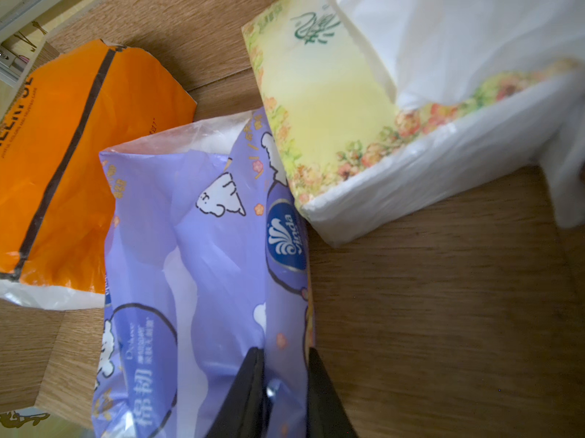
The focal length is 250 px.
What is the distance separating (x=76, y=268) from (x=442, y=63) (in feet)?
0.55

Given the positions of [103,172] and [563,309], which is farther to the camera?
[103,172]

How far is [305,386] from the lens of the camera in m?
0.07

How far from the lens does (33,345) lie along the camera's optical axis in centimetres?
16.6

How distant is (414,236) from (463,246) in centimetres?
1.8

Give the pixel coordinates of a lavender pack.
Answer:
(204,246)

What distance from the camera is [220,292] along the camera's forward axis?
0.296ft

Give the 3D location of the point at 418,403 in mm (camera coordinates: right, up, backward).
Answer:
(48, -66, -97)

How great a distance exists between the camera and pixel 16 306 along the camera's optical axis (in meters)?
0.16

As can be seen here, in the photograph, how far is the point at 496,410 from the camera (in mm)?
90

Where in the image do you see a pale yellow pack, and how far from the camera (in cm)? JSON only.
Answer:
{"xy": [329, 113], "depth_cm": 9.1}

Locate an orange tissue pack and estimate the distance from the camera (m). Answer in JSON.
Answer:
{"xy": [52, 171], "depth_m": 0.112}

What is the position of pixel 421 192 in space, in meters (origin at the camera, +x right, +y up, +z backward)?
(0.051, 0.010, -0.103)

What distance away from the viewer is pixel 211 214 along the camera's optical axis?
0.321 ft

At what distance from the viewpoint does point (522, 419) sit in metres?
0.09

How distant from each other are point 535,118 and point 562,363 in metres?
0.08

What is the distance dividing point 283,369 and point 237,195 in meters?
0.06

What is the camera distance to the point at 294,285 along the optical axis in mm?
85

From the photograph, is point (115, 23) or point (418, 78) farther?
point (115, 23)

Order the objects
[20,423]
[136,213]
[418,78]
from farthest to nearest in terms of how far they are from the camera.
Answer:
[20,423], [136,213], [418,78]
